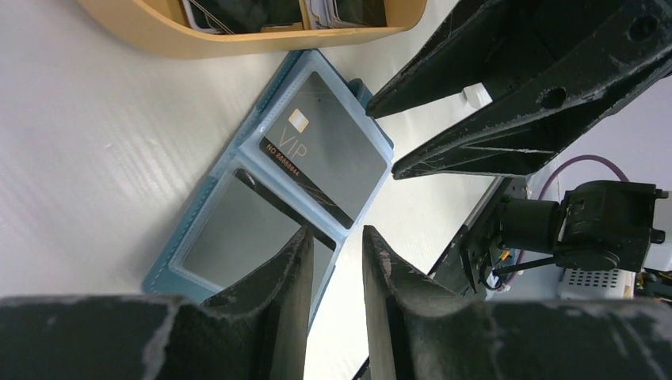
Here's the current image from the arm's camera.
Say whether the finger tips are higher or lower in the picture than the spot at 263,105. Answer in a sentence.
In the picture, the finger tips appear lower than the spot at 263,105.

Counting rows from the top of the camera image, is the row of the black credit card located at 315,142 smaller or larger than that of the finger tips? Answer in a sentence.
The row number is smaller for the black credit card located at 315,142.

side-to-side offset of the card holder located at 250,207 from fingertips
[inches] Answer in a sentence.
For the fingers to line up with the card holder located at 250,207, the hand should shift 1.7 inches left.

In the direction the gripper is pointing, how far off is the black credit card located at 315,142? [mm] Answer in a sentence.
Depth-wise, along the approach, the black credit card located at 315,142 lies in front of the fingers by 62 millimetres.

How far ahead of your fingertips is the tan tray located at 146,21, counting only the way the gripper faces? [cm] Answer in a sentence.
Measured along the approach axis, the fingertips are short of the tan tray located at 146,21 by 3.0 centimetres.

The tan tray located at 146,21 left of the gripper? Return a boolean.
True

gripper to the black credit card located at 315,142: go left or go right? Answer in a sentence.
With respect to the fingers, the black credit card located at 315,142 is located on the left.

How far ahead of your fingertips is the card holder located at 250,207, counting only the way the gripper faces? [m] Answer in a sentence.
Depth-wise, along the approach, the card holder located at 250,207 lies in front of the fingers by 0.023 metres.

